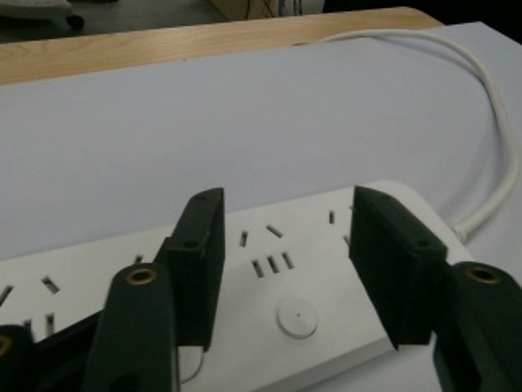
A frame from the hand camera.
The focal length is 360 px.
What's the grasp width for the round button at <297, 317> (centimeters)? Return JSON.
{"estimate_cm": 1.4}

